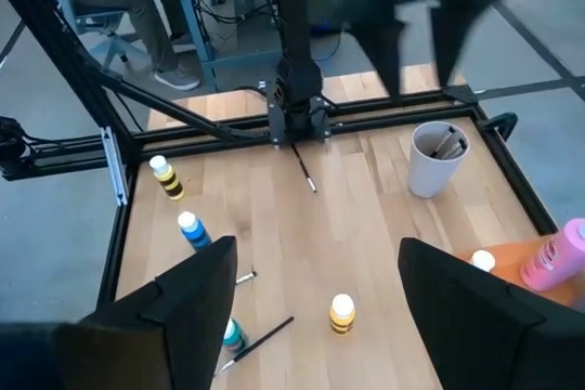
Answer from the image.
Which way should the cup be pushed to move it toward the nearest side edge of the photo, left or right?
A: left
B: right
-> B
If a hook dragged the cup horizontally until it reached the nearer side edge of the picture, would it move left or right?
A: left
B: right
-> B
